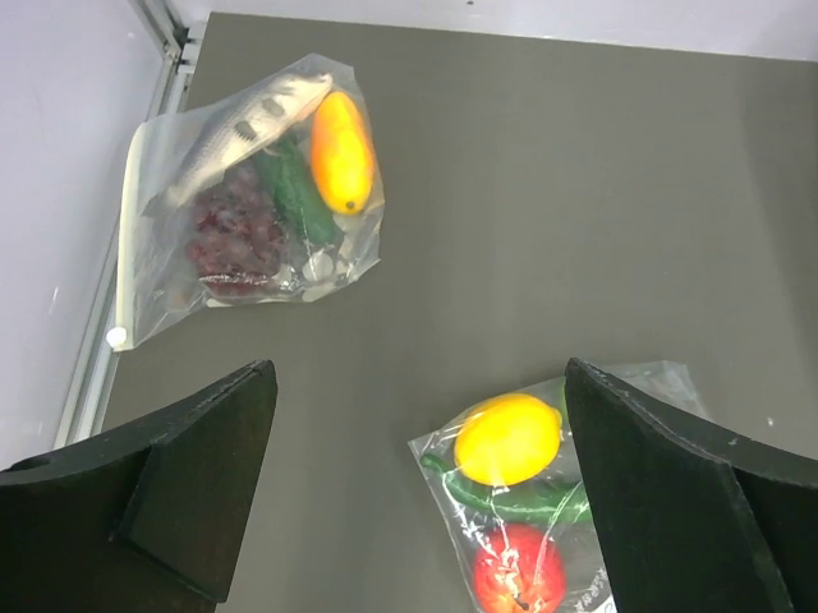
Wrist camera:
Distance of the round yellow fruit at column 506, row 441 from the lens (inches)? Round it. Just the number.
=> 15
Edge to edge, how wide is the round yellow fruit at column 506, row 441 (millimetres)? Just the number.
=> 72
